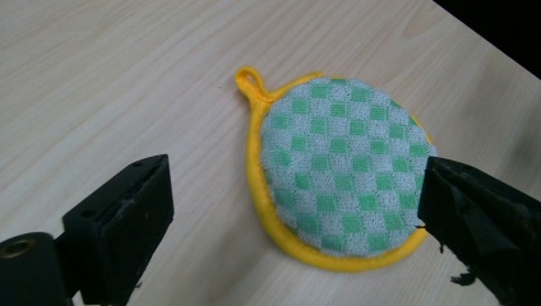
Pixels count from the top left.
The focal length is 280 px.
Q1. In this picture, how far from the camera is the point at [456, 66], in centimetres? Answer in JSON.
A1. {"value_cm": 23.1}

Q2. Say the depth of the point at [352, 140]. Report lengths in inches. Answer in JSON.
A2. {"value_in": 6.2}

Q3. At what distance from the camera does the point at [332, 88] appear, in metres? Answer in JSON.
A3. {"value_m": 0.168}

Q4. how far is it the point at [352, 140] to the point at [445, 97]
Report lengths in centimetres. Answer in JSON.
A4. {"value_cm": 11.6}

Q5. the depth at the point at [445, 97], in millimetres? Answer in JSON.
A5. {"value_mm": 218}

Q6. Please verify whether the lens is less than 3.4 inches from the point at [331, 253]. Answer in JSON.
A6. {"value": false}

